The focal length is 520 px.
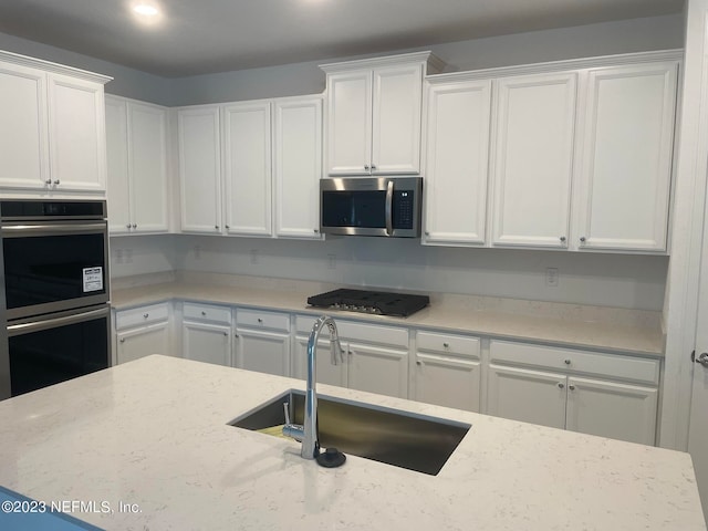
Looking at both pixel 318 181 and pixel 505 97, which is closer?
pixel 505 97

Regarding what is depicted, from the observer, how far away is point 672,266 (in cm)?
247

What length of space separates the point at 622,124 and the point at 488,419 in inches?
76.9

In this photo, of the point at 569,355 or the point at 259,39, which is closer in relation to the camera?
the point at 569,355

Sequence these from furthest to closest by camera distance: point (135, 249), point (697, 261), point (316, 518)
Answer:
point (135, 249) → point (697, 261) → point (316, 518)

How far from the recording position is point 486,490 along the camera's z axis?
1.24 m

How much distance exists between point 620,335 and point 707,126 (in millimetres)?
1158

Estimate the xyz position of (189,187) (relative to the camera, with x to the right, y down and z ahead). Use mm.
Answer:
(-1328, -630, 4219)

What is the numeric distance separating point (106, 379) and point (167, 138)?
2.73 meters

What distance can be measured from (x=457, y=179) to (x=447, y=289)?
834 mm

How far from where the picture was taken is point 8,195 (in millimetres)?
2896

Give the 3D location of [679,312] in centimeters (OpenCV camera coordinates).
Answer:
(152, 22, 244)

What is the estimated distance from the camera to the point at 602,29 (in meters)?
3.12

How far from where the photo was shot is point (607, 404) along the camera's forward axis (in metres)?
2.71

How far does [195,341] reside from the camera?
13.1 feet

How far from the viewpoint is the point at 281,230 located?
12.7 feet

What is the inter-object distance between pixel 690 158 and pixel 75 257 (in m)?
3.31

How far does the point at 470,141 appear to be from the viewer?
316cm

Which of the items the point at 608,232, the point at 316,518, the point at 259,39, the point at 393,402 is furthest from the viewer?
the point at 259,39

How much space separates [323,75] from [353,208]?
1.19m

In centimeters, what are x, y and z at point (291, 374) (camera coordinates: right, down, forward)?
(-43, 76, 363)

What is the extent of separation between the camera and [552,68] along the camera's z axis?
2.91 metres

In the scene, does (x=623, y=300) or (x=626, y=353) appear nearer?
(x=626, y=353)
